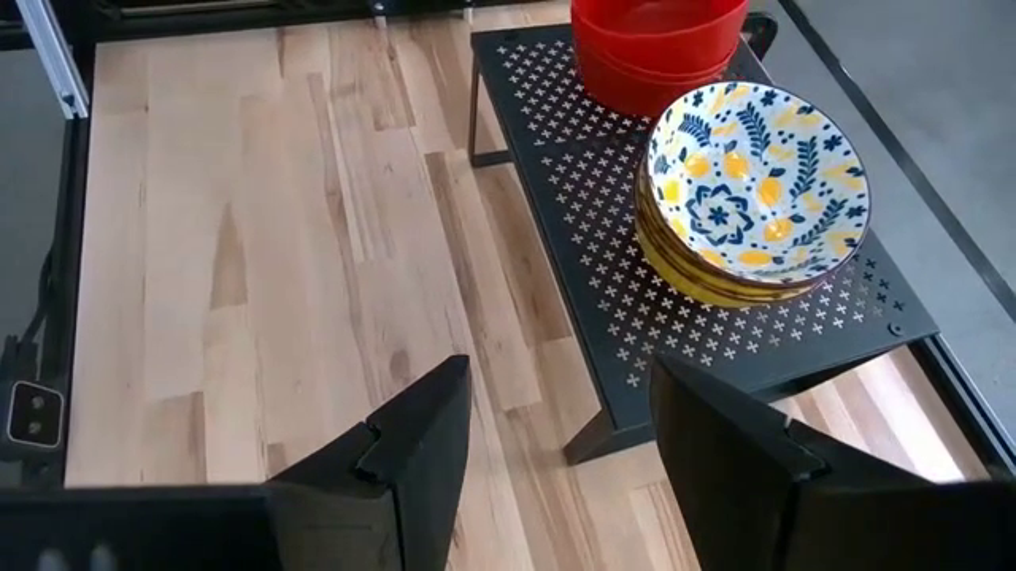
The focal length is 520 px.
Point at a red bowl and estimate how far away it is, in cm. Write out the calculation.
Pixel: (672, 37)
Endpoints: (583, 37), (738, 37)
Size in the image = 738 − 583 = 155 px
Physical size ≈ 10.7 cm
Distance = focal length × physical size ÷ size in the image = 520 × 10.7 ÷ 155 = 35.9 cm
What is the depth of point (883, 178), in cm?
190.3
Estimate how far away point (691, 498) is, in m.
0.09
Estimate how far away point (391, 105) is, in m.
0.57
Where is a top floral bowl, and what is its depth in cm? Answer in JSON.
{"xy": [753, 164], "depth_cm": 31.1}
